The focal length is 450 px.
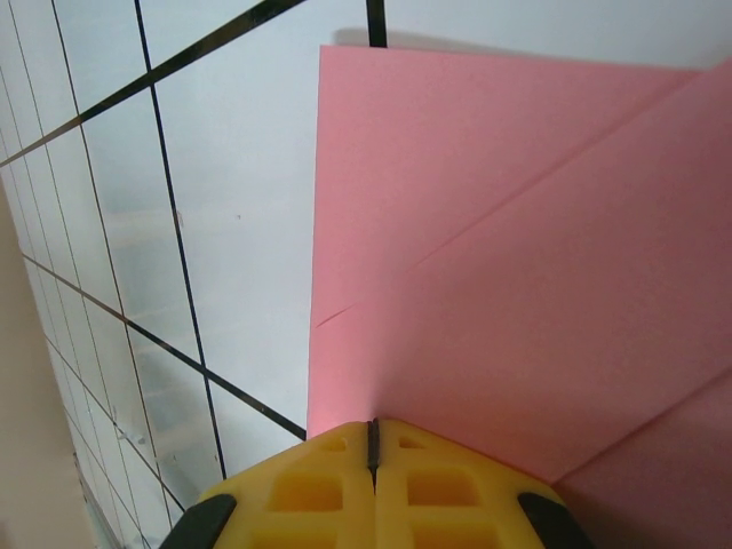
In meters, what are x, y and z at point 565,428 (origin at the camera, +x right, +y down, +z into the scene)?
(0.028, 0.021, 0.063)

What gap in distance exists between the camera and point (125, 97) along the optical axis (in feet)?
0.525

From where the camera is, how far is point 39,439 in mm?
597

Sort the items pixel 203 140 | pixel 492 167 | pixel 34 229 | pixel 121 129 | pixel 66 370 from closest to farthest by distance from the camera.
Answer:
pixel 492 167 → pixel 203 140 → pixel 121 129 → pixel 34 229 → pixel 66 370

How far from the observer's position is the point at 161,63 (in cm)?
13.1

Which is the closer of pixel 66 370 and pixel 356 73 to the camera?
pixel 356 73

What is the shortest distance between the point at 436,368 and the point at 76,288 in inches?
12.91

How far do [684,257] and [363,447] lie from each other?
0.055 m

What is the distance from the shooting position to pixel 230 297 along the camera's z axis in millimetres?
134

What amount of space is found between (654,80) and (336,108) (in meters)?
0.051

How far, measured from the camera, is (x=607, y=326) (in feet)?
0.183

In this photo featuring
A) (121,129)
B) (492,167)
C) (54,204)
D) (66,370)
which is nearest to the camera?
(492,167)

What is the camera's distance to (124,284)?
22.0cm

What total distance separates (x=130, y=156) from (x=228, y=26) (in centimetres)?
9.0

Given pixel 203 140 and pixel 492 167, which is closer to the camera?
pixel 492 167

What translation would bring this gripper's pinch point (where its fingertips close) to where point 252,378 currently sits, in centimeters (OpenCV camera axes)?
(-3.6, -0.5, 4.2)

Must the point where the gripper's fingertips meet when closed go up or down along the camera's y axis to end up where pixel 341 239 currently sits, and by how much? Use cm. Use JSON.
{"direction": "up", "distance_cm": 4.2}

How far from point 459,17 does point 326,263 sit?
0.169ft

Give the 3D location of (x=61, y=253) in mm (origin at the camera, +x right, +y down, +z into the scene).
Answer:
(-226, -19, 332)

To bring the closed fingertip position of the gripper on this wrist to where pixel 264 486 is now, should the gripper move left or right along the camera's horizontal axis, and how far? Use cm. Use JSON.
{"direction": "left", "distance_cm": 1.7}

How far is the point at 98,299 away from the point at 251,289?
198mm

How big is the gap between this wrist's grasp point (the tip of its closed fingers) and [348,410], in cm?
1.2

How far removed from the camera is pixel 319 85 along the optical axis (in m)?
0.084

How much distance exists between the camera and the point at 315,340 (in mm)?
105

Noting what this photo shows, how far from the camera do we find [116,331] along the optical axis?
0.257 meters

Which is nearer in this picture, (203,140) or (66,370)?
(203,140)

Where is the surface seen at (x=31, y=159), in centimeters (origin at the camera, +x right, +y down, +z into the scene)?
(-25.0, -9.0, 33.4)
